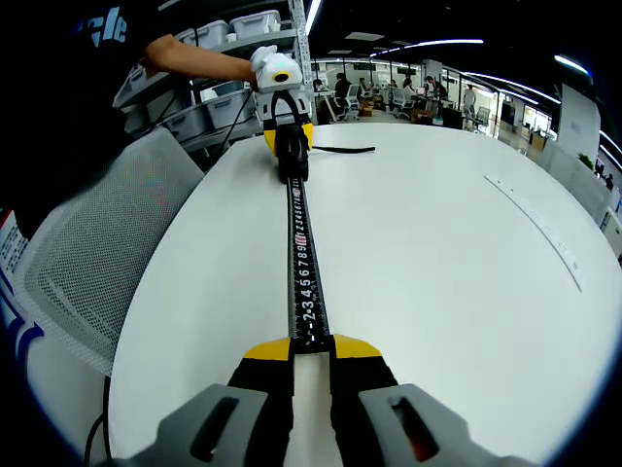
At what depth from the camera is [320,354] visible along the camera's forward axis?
12.1 centimetres

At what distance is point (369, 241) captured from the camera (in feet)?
0.643

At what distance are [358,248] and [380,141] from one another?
368mm

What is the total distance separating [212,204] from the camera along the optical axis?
0.944 ft

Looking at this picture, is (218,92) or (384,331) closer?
(384,331)

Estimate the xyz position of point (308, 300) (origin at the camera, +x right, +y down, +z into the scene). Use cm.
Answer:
(-0.4, 4.3, 14.3)

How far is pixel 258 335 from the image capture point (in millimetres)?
136

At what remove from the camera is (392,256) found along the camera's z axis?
180 mm

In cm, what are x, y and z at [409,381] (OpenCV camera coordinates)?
(6.1, 9.1, 9.9)

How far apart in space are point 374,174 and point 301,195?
0.418ft

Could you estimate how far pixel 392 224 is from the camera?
0.212 m

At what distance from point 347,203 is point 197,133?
1413 millimetres

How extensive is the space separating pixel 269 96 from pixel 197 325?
0.362 metres

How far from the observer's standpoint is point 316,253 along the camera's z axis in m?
0.192

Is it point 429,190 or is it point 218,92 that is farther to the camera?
point 218,92

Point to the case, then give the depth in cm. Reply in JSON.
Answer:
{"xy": [293, 155], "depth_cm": 27.7}

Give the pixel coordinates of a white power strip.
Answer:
(542, 227)

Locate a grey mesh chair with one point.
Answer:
(98, 242)

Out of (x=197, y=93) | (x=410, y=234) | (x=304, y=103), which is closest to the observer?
(x=410, y=234)

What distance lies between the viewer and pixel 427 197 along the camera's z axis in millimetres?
245
